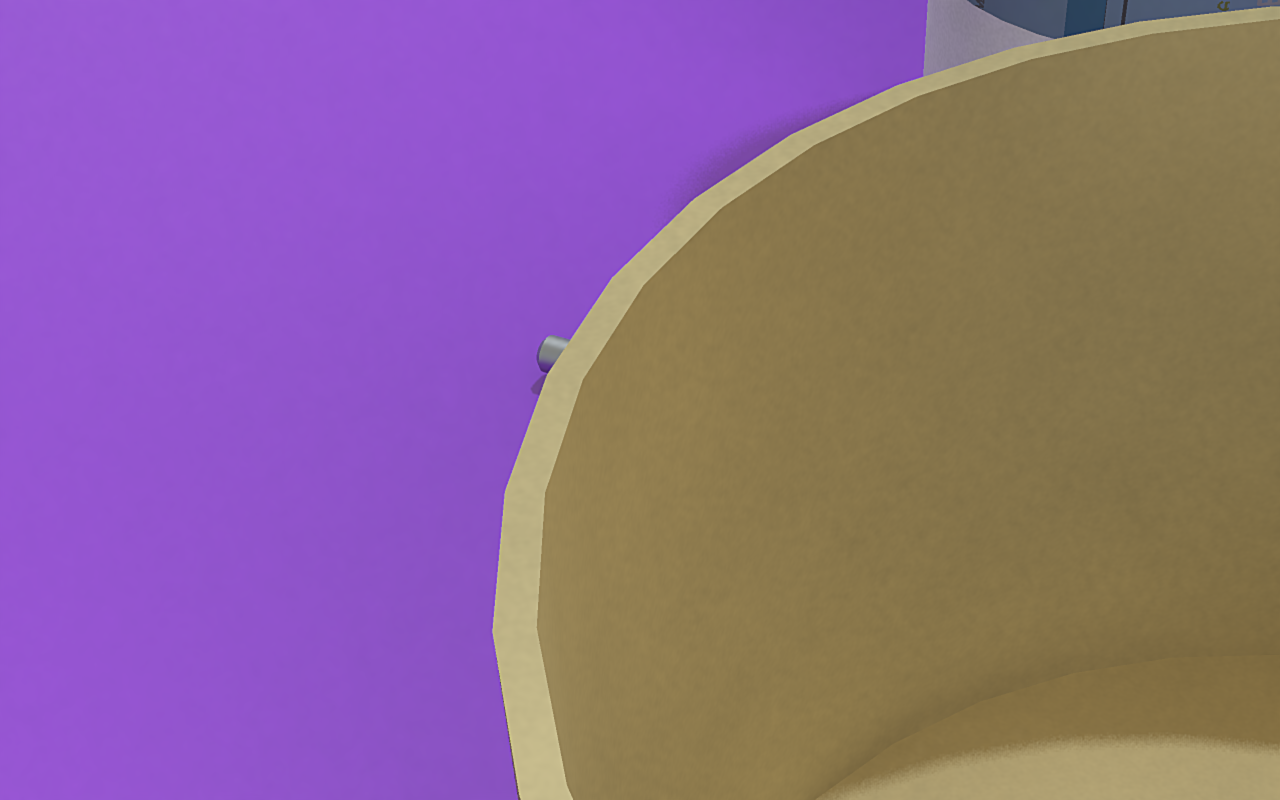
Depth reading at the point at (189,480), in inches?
Somewhere near 11.5 inches.
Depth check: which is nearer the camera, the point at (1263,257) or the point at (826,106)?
the point at (1263,257)
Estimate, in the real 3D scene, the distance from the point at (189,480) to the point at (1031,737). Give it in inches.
Around 5.3 inches, point to point.
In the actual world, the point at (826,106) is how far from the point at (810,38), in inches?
Best guess: 1.2 inches.
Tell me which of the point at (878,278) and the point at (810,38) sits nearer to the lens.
The nearer one is the point at (878,278).
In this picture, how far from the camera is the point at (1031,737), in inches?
Depth: 9.4 inches.
